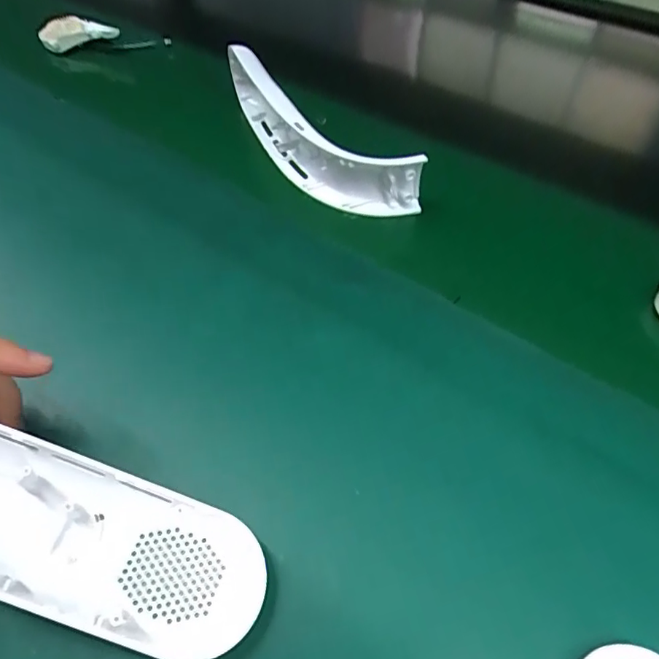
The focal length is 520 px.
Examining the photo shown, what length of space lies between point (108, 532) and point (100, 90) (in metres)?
0.49

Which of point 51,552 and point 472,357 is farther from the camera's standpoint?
point 472,357

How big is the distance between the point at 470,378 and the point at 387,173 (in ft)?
0.47

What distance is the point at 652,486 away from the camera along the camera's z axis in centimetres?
22.0

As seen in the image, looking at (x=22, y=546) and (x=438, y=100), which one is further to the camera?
(x=438, y=100)

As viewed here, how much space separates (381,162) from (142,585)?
0.856ft

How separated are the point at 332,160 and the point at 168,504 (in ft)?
0.75

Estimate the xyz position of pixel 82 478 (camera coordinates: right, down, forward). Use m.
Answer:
(-0.101, 0.061, 0.212)

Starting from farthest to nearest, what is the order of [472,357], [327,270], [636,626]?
[327,270] > [472,357] > [636,626]

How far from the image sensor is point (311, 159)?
36.6 centimetres

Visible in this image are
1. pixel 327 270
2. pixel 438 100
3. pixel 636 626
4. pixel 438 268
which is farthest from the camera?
pixel 438 100

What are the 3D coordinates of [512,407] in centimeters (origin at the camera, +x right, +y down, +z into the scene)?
(8.8, 3.8, 24.9)

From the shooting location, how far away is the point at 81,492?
0.21 meters

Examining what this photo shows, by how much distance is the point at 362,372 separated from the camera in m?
0.28

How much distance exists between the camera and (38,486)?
0.21 meters

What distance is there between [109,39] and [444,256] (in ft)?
1.36

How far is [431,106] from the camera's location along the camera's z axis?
95.0 cm

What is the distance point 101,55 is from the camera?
50.9cm

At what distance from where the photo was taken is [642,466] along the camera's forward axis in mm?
225

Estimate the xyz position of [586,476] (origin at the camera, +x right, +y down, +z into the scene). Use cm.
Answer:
(11.2, 6.4, 22.6)

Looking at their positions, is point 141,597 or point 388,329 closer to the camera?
point 141,597

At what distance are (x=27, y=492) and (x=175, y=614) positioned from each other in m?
0.08

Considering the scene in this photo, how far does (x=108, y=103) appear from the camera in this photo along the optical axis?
1.825 feet
